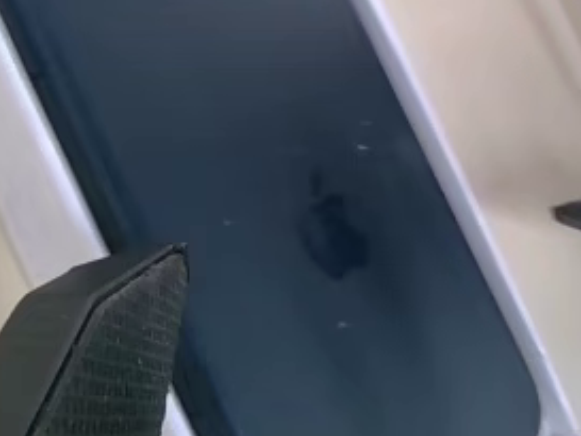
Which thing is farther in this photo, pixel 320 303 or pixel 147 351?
pixel 320 303

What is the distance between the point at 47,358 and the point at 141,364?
0.062ft

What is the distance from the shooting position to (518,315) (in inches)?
7.92

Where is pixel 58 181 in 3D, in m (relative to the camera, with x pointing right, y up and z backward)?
(-0.034, 0.005, -0.131)

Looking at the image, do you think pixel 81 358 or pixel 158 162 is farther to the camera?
pixel 158 162

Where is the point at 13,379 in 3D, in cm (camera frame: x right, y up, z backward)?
(-2.2, -1.3, -7.0)

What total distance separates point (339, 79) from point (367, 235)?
1.50 inches

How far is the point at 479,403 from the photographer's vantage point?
182 millimetres

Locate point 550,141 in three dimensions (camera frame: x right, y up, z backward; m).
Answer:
(0.092, 0.027, -0.291)

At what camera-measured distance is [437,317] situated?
0.182m

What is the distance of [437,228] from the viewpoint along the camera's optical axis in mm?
195

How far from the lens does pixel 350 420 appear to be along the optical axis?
151 mm

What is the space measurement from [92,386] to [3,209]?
0.076 m

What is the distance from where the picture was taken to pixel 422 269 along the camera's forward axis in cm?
18.5

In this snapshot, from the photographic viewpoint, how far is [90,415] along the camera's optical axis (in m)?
0.074

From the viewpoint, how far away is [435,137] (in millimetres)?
207

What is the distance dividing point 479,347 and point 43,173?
4.14 inches

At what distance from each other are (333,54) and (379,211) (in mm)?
39

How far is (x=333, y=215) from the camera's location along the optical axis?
17.1 centimetres
